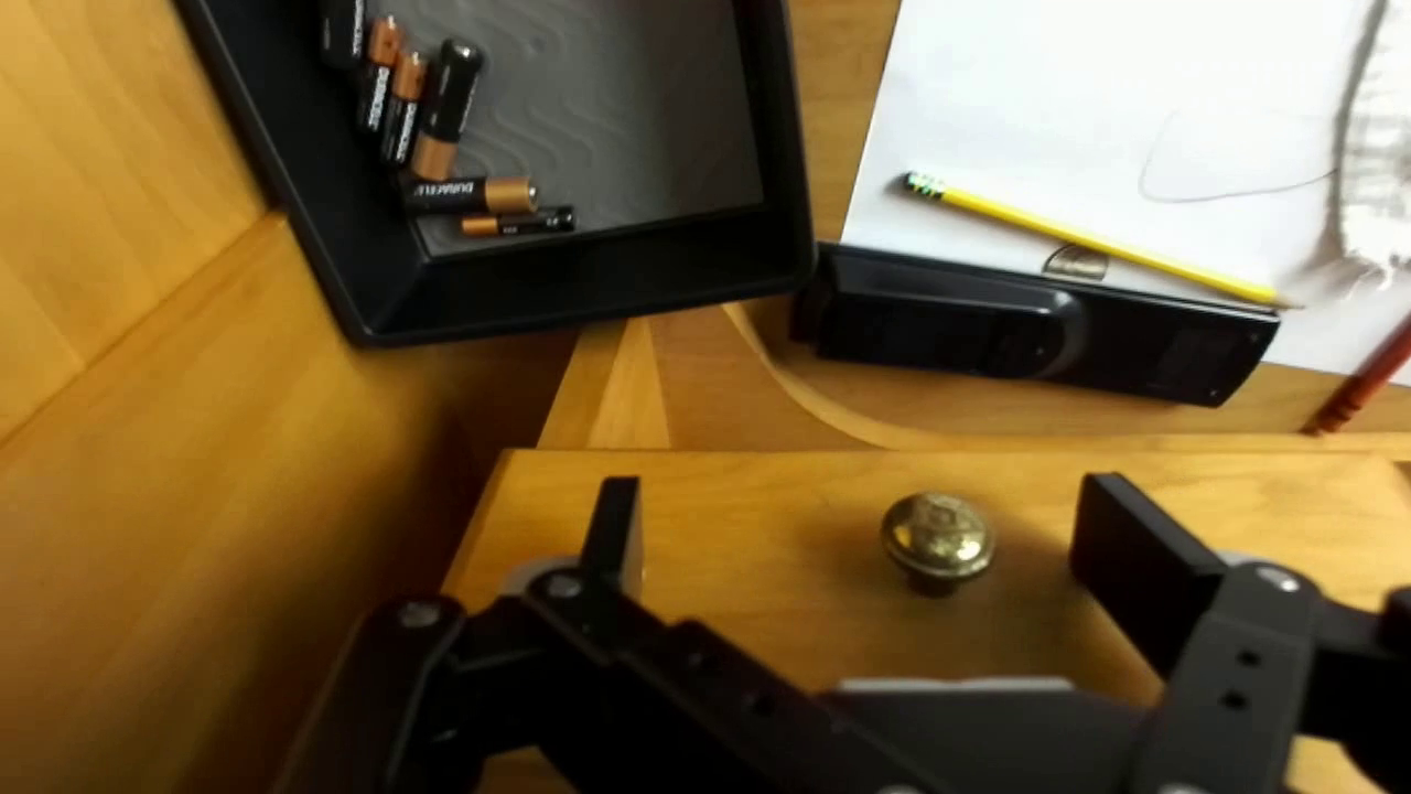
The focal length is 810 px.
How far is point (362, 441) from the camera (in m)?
0.306
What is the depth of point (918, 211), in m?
0.316
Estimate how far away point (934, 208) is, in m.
0.315
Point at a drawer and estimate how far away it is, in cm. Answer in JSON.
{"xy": [749, 524], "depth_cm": 18.0}
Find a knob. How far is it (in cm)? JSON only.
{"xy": [937, 538], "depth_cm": 15.9}
